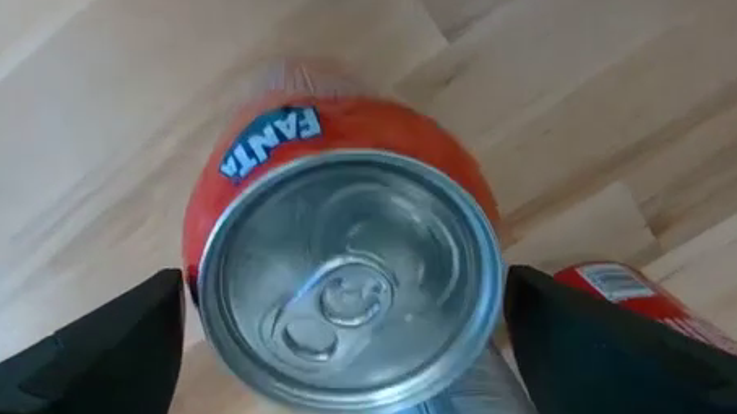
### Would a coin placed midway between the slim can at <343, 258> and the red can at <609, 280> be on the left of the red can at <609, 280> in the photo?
yes

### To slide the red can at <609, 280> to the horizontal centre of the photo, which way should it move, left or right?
left

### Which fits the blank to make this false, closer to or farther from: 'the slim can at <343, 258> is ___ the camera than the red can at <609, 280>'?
farther from

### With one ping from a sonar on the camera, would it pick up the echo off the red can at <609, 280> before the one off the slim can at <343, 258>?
no

